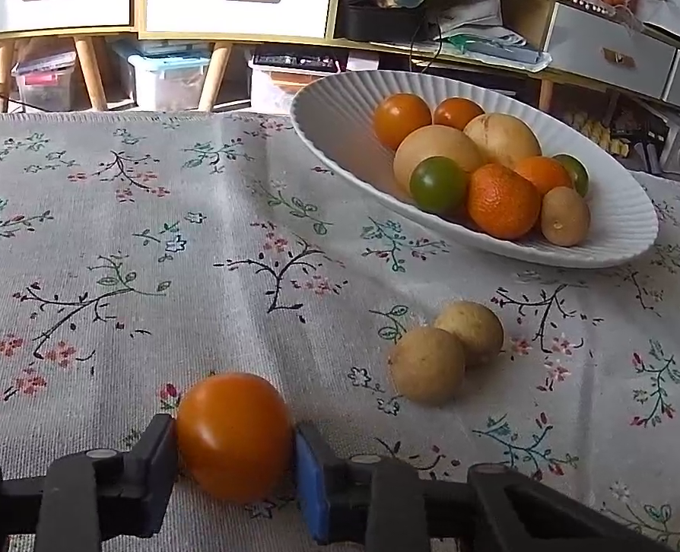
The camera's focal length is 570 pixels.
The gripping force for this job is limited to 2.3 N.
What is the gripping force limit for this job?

2.3 N

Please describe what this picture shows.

A gripper holds a round orange item above a patterned cloth, with two round tan items lying nearby, a white dish of assorted round produce behind them, and furniture and storage boxes in the background.

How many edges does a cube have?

A cube has twelve edges.

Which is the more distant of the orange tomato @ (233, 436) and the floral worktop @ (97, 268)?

floral worktop

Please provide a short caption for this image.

A gripper grasps a round orange item on a table beside a dish of colourful produce.

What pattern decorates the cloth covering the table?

The cloth is decorated with small flowers, leaves and branching sprigs.

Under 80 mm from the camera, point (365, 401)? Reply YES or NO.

NO

